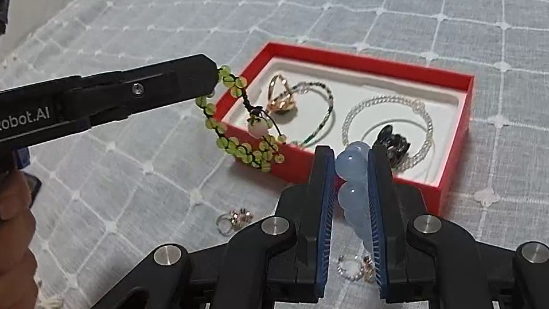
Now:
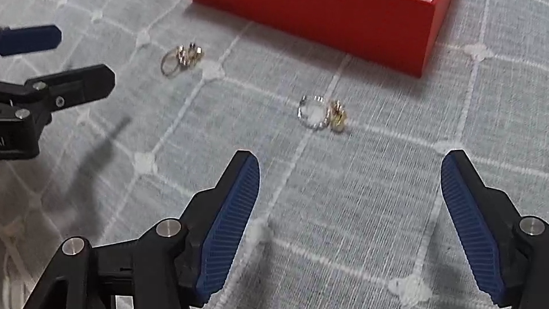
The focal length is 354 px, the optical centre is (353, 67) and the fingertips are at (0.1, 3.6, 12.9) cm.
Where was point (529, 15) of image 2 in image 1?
[534, 148]
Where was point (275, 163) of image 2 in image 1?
[322, 308]
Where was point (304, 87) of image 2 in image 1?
[341, 245]
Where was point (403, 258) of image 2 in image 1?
out of view
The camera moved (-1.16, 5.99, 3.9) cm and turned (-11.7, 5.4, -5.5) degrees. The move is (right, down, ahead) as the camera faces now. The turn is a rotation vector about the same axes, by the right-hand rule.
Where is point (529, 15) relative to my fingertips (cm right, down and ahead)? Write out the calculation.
Match in image 1: (534, 148)
Lens distortion: too large to triangulate
Depth ≈ 22.7 cm
Right of the camera ≈ 12.6 cm
Down from the camera ≈ -3.7 cm
Offset = (right, down, depth) − fingertips = (12.6, -3.7, 22.7) − (0.1, 3.6, 12.9) = (12.5, -7.3, 9.8) cm
Between the fingers? no
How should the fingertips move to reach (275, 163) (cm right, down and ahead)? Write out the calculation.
Match in image 1: (322, 308)
Lens distortion: too large to triangulate
Depth ≈ 16.7 cm
Right of the camera ≈ -3.9 cm
Down from the camera ≈ 4.7 cm
Offset = (right, down, depth) − fingertips = (-3.9, 4.7, 16.7) − (0.1, 3.6, 12.9) = (-4.0, 1.1, 3.8) cm
Between the fingers? no
